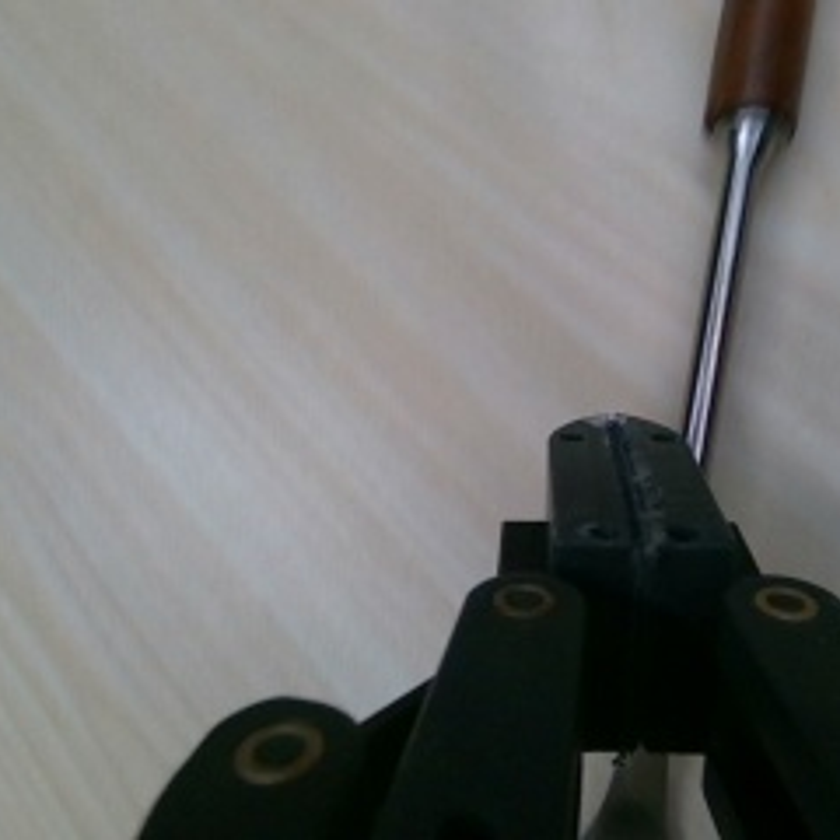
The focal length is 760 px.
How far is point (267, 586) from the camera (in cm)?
14.8
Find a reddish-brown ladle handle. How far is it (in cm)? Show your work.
Location: (761, 61)
Edges: (716, 58), (803, 71)
Span in the image = sqrt((803 - 716)^2 + (71 - 58)^2) = 88 px
True span ≈ 1.6 cm
Distance from the camera = focal length * true span / span in the image = 760 * 1.6 / 88 = 13.8 cm
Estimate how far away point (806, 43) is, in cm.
14.4
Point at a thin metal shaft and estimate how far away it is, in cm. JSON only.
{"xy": [754, 124], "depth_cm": 14.1}
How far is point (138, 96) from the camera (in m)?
0.176
